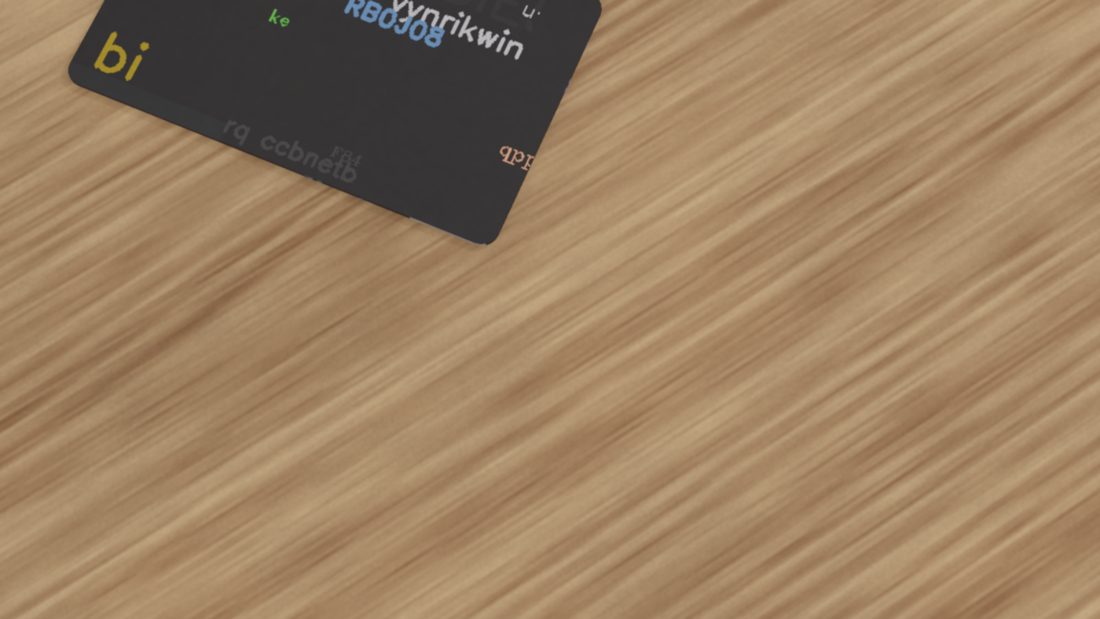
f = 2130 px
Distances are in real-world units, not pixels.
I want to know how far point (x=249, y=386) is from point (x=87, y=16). ~79 millimeters
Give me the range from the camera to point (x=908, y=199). ~384 millimeters
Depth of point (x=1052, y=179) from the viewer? ~385 millimeters
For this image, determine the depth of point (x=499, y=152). ~386 millimeters
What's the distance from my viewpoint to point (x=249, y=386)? ~373 millimeters
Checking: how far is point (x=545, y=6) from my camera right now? ~396 millimeters
